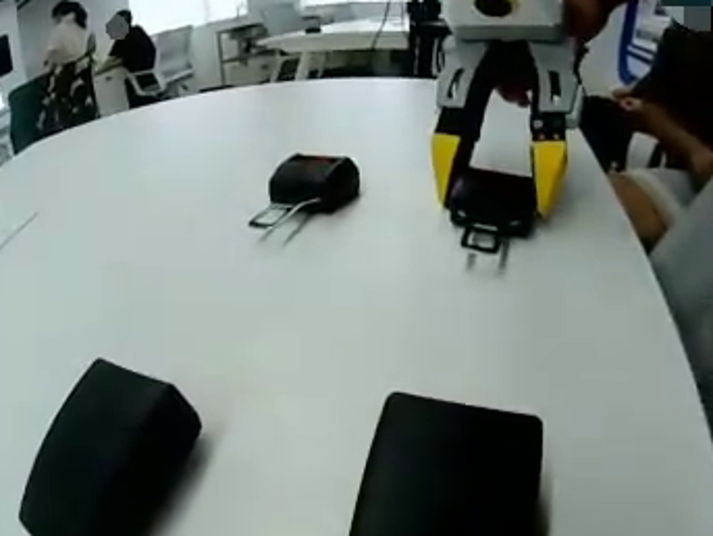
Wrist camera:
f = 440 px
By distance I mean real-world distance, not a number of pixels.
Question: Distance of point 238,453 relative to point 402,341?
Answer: About 83 mm.

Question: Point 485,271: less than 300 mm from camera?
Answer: yes

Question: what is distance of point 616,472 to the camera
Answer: 125 mm or so.

